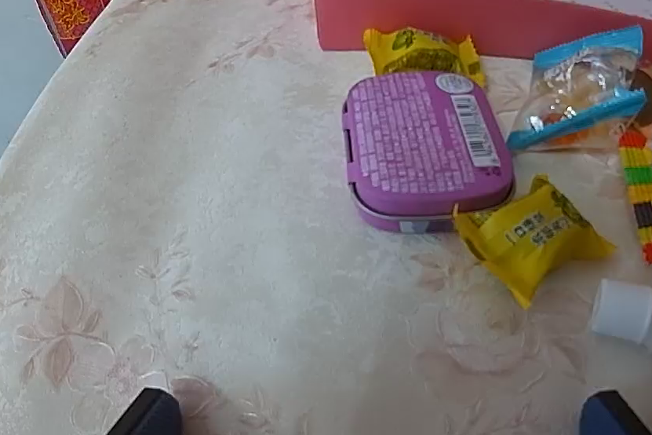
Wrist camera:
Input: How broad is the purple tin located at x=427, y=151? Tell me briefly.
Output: Something like 48 mm.
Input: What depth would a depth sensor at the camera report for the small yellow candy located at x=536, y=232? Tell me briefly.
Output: Depth: 121 mm.
